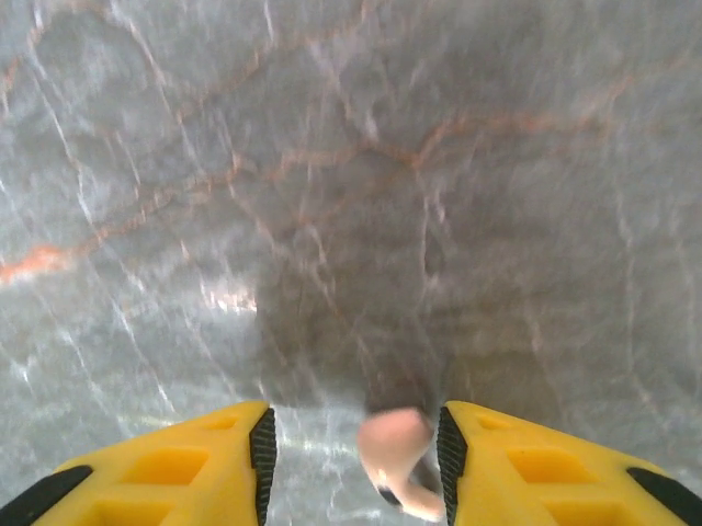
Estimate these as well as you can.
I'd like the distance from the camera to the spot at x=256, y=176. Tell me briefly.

8.1 cm or so.

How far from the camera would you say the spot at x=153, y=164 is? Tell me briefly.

Its depth is about 8.4 cm.

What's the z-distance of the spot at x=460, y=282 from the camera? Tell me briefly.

Depth: 8.2 cm.

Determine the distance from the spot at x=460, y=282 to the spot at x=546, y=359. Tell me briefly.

Best guess: 2.4 cm.

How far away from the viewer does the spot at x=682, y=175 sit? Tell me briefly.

It's about 6.8 cm away.

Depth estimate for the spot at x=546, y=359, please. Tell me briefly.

I'd say 8.4 cm.

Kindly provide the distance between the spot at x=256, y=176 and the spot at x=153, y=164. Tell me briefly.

Looks like 2.2 cm.

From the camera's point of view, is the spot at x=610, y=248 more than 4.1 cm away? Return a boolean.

true

